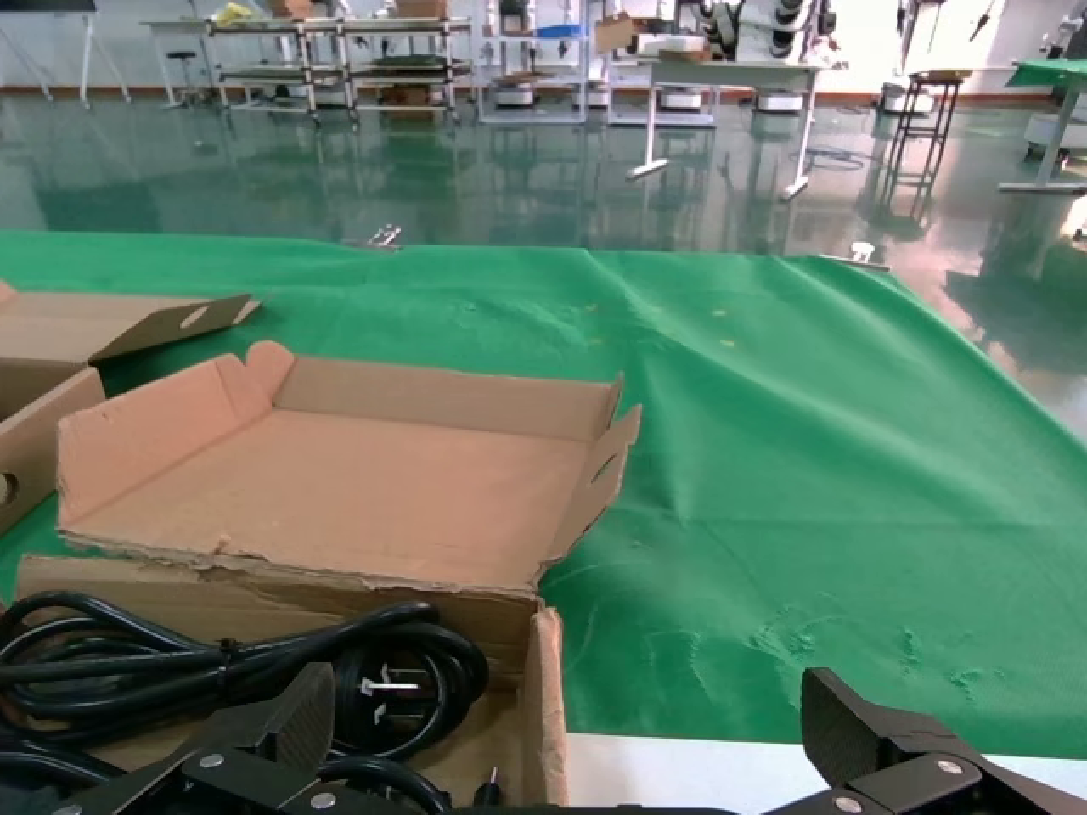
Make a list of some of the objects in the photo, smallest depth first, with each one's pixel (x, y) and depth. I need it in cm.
black power cable: [84, 770]; 22.7 cm
black power cable: [102, 673]; 25.2 cm
open cardboard box: [277, 491]; 34.9 cm
green tablecloth: [822, 469]; 39.2 cm
open cardboard box: [50, 343]; 52.6 cm
white folding table: [715, 75]; 272.6 cm
open cardboard box: [615, 31]; 301.8 cm
wooden stool: [948, 82]; 316.0 cm
metal shelf cart: [513, 70]; 450.6 cm

